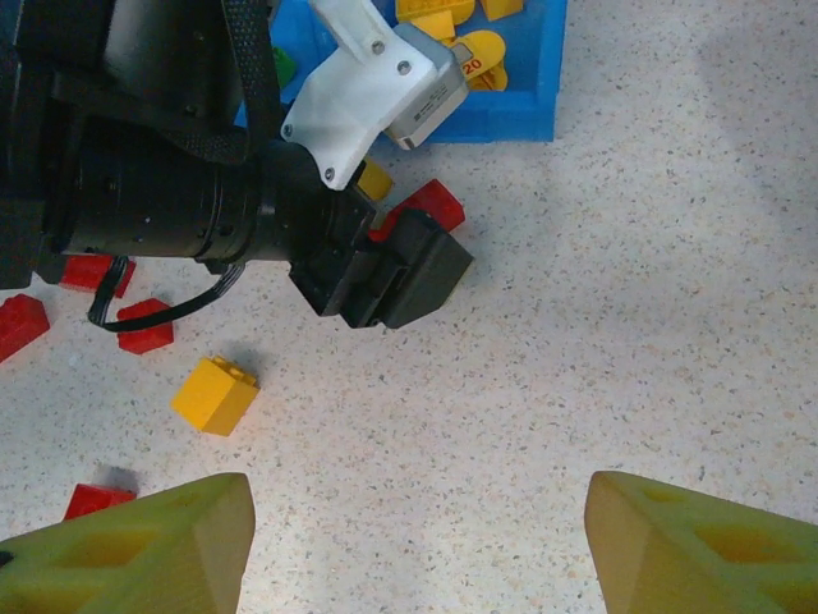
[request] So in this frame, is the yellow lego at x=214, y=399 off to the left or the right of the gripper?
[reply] left
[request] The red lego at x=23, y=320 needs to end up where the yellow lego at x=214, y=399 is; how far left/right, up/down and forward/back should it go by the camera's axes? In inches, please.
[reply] 7.1 in to the right, then 1.9 in down, then 3.0 in back
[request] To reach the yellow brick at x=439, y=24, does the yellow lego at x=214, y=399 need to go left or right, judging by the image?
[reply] right
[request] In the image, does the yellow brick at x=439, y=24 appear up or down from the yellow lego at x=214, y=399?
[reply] up
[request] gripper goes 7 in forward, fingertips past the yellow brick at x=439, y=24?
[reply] no
